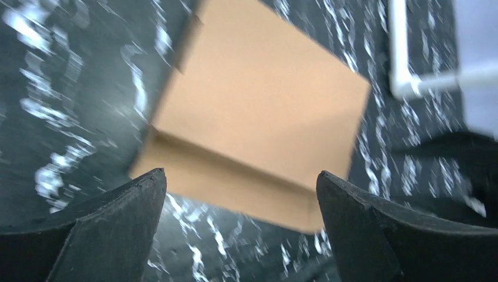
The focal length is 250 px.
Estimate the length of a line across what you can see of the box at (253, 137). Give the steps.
Physical size ≈ 24.6 cm
Edges: (225, 207), (297, 29)
Apparent size = √((297 − 225)² + (207 − 29)²) = 192 px
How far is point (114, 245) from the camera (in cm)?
8.9
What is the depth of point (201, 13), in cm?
26.0
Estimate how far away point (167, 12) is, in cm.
30.4
